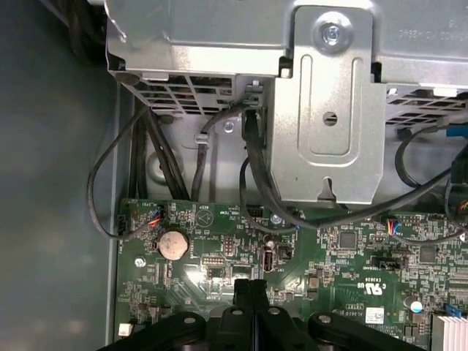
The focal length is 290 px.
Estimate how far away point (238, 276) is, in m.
0.204
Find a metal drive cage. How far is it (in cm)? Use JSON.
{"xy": [333, 110], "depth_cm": 12.3}
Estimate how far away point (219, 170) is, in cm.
22.0
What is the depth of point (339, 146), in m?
0.123
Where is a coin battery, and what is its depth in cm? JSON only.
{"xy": [174, 243], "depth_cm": 19.8}
